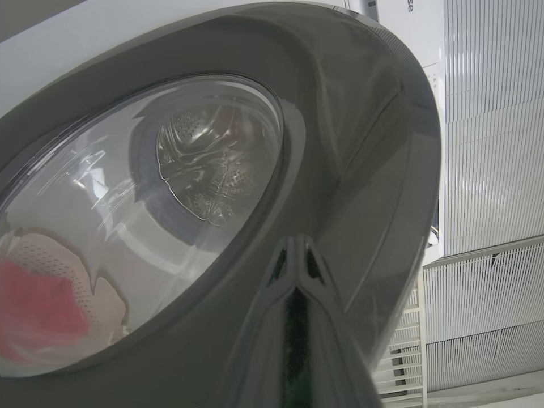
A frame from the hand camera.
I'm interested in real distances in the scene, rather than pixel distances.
The distance separating point (x=480, y=211) and point (x=475, y=49) is roughly 3 ft.
The range from the camera to point (x=423, y=351) is 6 ft.
Point (x=480, y=211) appears at a camera distance of 5 ft.
